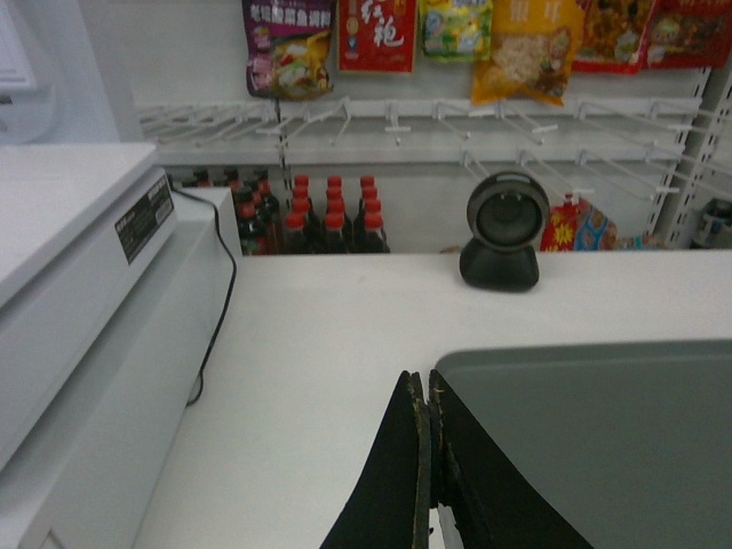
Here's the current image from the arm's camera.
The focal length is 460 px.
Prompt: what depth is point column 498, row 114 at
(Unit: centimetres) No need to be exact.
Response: 94 cm.

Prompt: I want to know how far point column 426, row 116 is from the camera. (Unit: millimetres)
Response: 946 mm.

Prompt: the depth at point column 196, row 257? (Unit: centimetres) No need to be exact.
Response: 42 cm.

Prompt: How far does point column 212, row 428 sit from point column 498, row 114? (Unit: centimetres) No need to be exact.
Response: 82 cm.

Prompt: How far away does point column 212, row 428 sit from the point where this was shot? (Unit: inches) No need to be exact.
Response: 15 in.

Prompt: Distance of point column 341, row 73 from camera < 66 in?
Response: Yep.

